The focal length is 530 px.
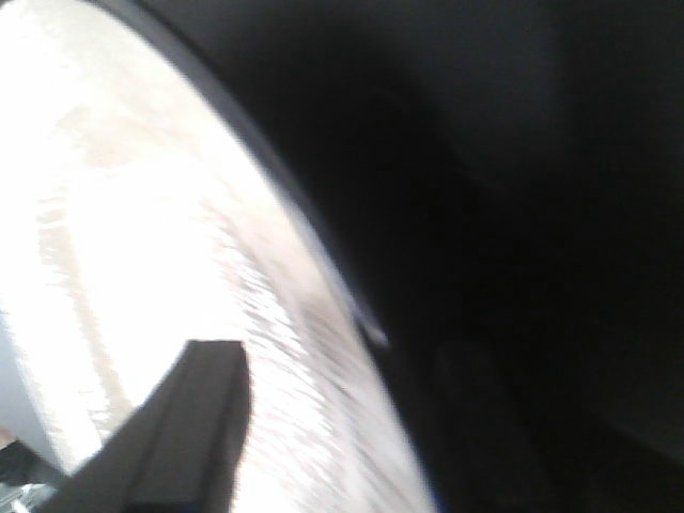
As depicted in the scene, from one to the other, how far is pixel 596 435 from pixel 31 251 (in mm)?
213

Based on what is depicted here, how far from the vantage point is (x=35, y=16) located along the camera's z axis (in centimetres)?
13.1

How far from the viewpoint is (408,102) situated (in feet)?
0.381

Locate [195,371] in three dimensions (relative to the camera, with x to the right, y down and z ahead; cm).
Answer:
(-2.4, 2.2, 8.8)

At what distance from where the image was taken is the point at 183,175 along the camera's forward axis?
0.154 meters

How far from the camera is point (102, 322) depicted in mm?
227

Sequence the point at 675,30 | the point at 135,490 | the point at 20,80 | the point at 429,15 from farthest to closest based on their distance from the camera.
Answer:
the point at 20,80 → the point at 429,15 → the point at 675,30 → the point at 135,490

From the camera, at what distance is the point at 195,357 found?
0.092 m

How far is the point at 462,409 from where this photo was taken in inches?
3.19

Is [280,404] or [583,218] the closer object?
[583,218]

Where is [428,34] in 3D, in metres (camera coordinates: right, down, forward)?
(0.018, -0.043, 0.111)

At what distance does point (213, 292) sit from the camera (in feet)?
0.565

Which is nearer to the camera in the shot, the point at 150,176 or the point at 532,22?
the point at 532,22

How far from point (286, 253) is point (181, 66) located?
0.161 ft

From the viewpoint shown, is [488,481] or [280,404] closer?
[488,481]

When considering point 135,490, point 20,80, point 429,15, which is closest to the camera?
point 135,490

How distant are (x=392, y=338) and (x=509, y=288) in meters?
0.030

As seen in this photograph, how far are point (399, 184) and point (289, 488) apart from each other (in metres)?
0.109

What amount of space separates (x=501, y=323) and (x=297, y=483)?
0.292 feet

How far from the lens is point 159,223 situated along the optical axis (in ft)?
0.569

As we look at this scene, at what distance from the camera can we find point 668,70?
9.1 centimetres

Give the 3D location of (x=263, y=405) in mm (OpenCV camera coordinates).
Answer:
(-25, 53, 171)

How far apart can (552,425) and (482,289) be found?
33 mm
